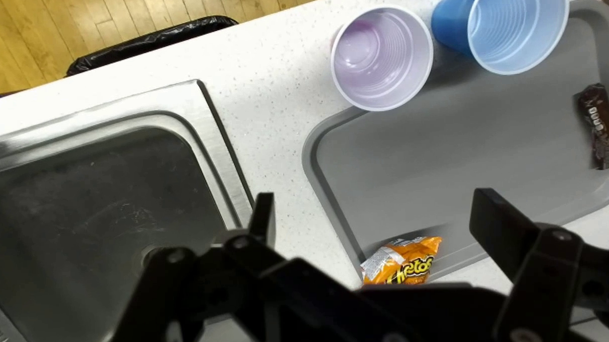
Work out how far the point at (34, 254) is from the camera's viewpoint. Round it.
The depth is 0.62 metres.
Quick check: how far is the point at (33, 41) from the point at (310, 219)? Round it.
The distance is about 1.21 metres.
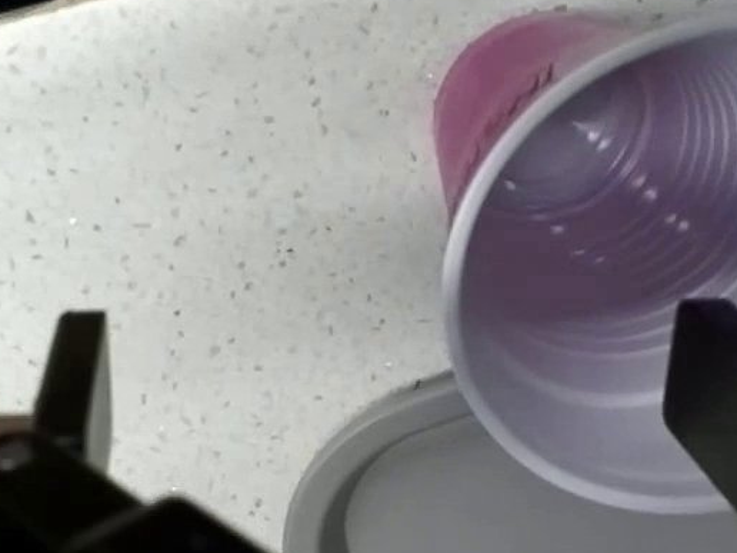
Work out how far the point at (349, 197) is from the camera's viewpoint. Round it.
The depth is 0.30 metres.
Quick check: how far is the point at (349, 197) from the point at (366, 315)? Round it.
The distance is about 0.04 metres.
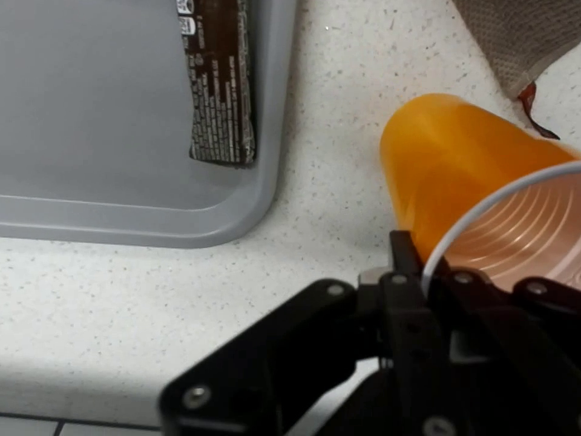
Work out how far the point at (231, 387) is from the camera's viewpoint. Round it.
The depth is 0.09 metres.
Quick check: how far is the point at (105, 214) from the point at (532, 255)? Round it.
The distance is about 0.25 metres.
